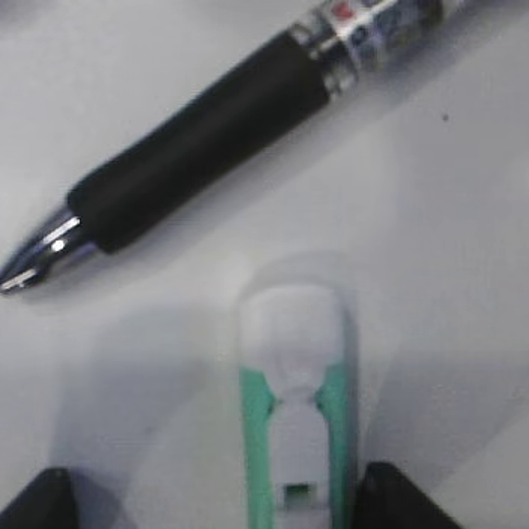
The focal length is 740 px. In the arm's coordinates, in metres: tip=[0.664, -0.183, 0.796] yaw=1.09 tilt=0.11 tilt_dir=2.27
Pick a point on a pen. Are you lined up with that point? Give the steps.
Pen: at (346, 38)
Going straight down, the gripper lands at: (211, 487)
Error right in the image ≈ 0.018 m
Error up in the image ≈ 0.068 m
Image right, in the arm's axes = (cos(yaw), sin(yaw)) = (cos(1.09), sin(1.09)) = (0.462, 0.887)
Image up, in the arm's axes = (-sin(yaw), cos(yaw)) = (-0.887, 0.462)
Move = error right · image right + error up · image up = 0.018 · (0.462, 0.887) + 0.068 · (-0.887, 0.462) = (-0.052, 0.047) m
New position = tip + move = (0.664, -0.183) + (-0.052, 0.047) = (0.612, -0.136) m
Distance to move = √((-0.052)² + 0.047²) = 0.070 m
Lined up (within 0.02 m)? 0.070 ≥ 0.02, so no
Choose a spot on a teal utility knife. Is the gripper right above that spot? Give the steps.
Teal utility knife: at (293, 322)
Going straight down, the gripper lands at: (211, 487)
Error right in the image ≈ 0.012 m
Error up in the image ≈ 0.029 m
Image right, in the arm's axes = (cos(yaw), sin(yaw)) = (cos(1.09), sin(1.09)) = (0.462, 0.887)
Image up, in the arm's axes = (-sin(yaw), cos(yaw)) = (-0.887, 0.462)
Move = error right · image right + error up · image up = 0.012 · (0.462, 0.887) + 0.029 · (-0.887, 0.462) = (-0.020, 0.024) m
New position = tip + move = (0.664, -0.183) + (-0.020, 0.024) = (0.644, -0.159) m
Distance to move = √((-0.020)² + 0.024²) = 0.031 m
Lined up (within 0.02 m)? 0.031 ≥ 0.02, so no
